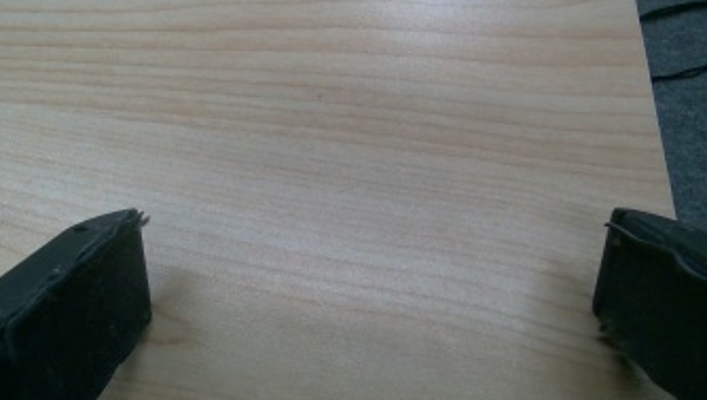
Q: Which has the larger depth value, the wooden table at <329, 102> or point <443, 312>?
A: the wooden table at <329, 102>
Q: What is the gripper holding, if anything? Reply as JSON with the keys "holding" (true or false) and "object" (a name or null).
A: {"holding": false, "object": null}
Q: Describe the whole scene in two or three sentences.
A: The camera looks down at a light surface with a wood grain pattern, and there are no objects on it in view. Two dark gripper fingers show at the lower left and lower right. Past the right edge of the surface there is a dark grey-blue area with thin black cables.
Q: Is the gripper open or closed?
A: Wide open
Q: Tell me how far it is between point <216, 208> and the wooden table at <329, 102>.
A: 40 mm
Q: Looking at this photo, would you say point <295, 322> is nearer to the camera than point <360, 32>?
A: yes
